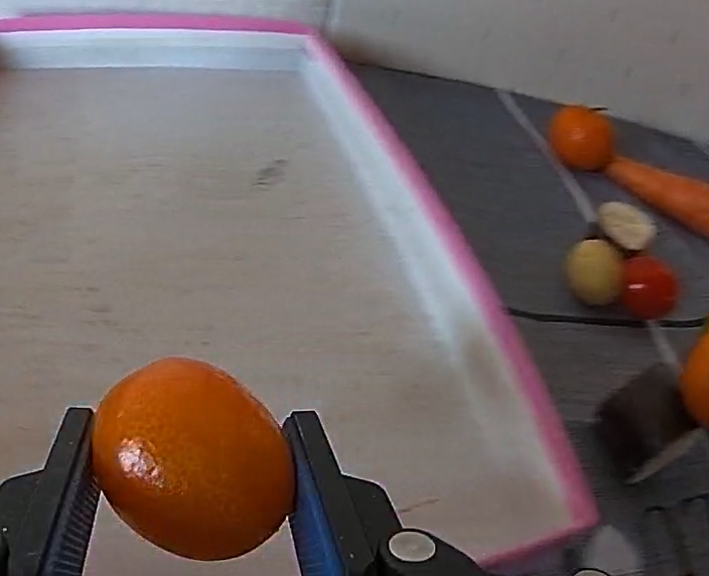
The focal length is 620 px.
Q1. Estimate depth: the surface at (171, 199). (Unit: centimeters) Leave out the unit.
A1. 23.5

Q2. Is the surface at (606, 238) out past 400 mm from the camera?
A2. no

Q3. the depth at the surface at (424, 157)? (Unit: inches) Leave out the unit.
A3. 12.0

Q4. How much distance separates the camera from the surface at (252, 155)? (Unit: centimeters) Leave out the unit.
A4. 27.0

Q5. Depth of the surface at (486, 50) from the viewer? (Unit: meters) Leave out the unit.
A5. 0.381

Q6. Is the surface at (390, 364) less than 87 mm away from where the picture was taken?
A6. no

